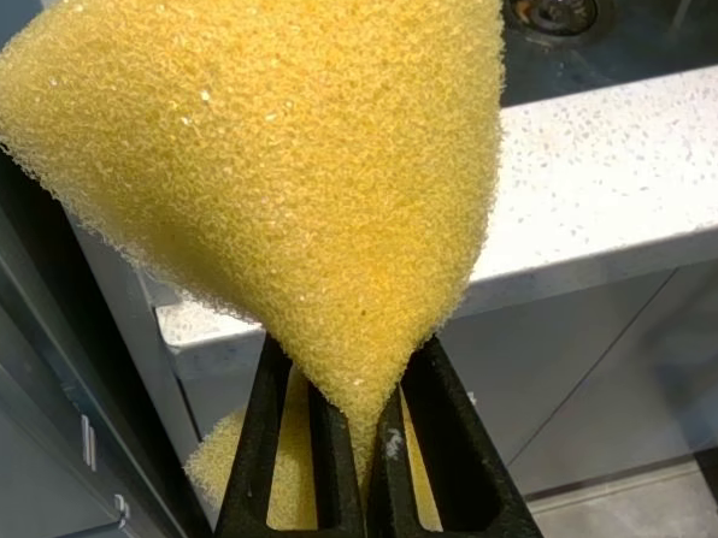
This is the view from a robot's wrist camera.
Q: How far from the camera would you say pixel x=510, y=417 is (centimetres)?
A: Roughly 63.9 cm.
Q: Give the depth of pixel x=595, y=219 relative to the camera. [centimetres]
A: Roughly 41.4 cm.
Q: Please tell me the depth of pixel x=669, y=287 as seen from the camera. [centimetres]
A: Roughly 48.2 cm.
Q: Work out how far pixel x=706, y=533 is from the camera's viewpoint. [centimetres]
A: Roughly 103.1 cm.
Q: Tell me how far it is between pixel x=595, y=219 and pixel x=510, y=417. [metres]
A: Roughly 0.268 m.
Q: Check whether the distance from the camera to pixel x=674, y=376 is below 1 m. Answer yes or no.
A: Yes.
